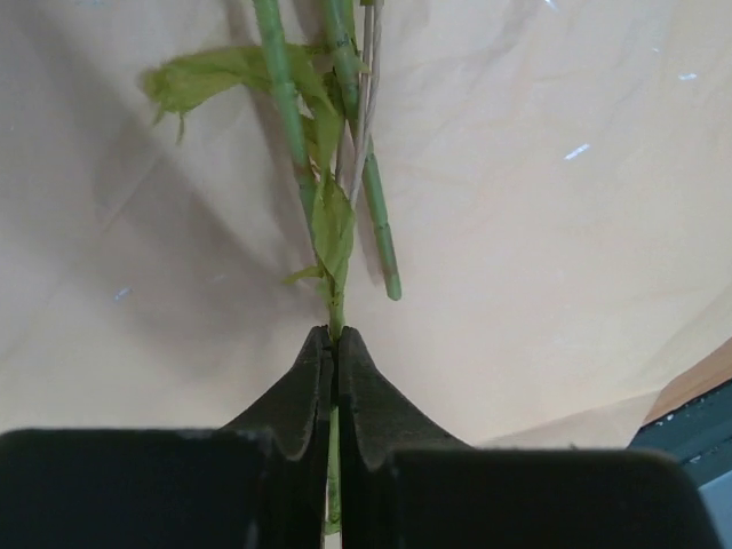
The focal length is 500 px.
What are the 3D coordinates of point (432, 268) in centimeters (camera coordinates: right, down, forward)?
(2.2, -0.2, 16.6)

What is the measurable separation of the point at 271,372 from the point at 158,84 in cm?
10.1

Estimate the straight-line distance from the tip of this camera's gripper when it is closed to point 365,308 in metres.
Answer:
0.02

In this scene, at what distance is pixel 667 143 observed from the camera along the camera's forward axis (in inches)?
6.43

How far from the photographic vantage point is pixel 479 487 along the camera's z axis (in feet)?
0.10

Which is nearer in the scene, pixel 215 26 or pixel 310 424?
pixel 310 424

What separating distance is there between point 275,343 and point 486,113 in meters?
0.10

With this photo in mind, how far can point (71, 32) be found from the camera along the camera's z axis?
0.317ft

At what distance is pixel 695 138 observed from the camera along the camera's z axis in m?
0.17

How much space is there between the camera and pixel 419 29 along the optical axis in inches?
4.65

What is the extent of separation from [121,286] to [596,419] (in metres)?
0.24

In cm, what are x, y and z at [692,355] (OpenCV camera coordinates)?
(16.5, 4.1, 25.7)

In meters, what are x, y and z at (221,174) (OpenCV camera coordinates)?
(-0.037, -0.025, 0.124)

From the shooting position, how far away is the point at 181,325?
0.15 m

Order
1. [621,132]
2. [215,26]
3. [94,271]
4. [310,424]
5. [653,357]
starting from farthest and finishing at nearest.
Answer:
[653,357] > [621,132] > [94,271] > [215,26] > [310,424]

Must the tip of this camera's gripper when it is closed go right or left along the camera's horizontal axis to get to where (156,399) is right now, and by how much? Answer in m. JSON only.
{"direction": "left", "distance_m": 0.061}

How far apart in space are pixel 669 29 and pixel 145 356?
0.18 meters

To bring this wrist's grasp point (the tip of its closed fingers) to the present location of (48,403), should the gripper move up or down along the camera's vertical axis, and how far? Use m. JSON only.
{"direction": "down", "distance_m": 0.021}

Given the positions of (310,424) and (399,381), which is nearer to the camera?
(310,424)

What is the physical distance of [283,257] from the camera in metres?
0.14

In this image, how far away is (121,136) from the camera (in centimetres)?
11.1

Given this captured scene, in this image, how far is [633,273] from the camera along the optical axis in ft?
0.66

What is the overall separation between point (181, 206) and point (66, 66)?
0.04 m

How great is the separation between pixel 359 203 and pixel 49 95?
78 millimetres

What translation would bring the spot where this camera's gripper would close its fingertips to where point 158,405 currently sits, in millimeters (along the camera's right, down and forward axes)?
(-61, 26, 15)

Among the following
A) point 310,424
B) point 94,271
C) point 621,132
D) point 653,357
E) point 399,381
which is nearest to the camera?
point 310,424

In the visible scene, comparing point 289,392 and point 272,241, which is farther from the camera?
point 272,241
